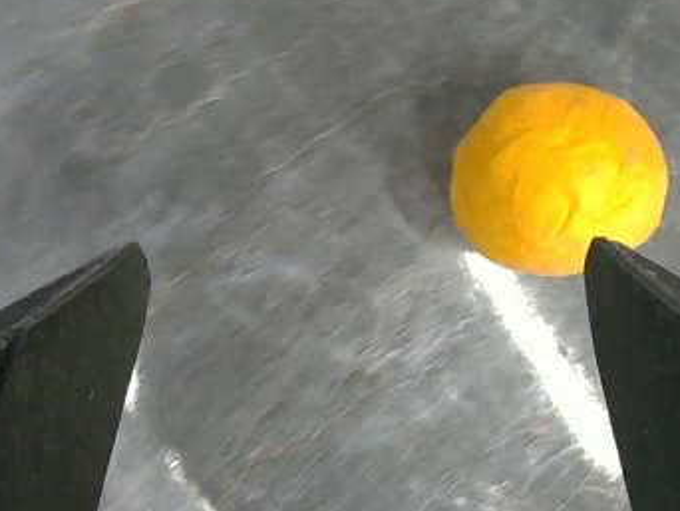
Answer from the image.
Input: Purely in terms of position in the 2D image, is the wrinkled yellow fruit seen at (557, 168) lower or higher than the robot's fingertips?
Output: In the 2D image, the wrinkled yellow fruit seen at (557, 168) appears higher than the robot's fingertips.
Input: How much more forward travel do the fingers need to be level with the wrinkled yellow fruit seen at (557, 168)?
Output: Estimated 2.3 in.
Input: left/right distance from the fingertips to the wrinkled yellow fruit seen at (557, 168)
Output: Looks like 2.1 in right.
